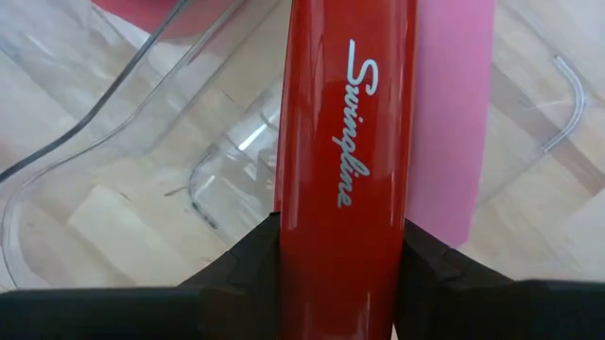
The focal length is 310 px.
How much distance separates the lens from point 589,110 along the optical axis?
0.178 metres

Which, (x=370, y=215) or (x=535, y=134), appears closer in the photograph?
(x=370, y=215)

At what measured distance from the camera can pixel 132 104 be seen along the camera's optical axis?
0.664 feet

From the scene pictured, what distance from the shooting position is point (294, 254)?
73 millimetres

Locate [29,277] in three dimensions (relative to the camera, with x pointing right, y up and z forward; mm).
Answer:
(-202, -79, 227)

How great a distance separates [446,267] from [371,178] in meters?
0.025

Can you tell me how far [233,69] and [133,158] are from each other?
0.091 metres

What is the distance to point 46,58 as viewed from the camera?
20.3 centimetres

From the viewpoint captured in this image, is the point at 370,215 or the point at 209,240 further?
the point at 209,240

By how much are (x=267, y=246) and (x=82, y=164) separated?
19.9 cm

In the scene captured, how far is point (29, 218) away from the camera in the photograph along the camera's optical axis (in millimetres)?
220

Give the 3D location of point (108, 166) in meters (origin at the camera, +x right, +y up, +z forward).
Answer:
(-0.133, 0.004, 0.210)

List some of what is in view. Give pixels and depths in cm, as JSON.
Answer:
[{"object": "red stapler", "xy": [345, 161], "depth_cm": 6.8}]

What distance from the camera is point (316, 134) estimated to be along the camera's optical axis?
6.8 cm

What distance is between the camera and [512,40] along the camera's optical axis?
177mm

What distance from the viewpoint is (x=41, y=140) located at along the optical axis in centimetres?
21.1

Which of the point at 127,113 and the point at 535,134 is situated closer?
the point at 535,134
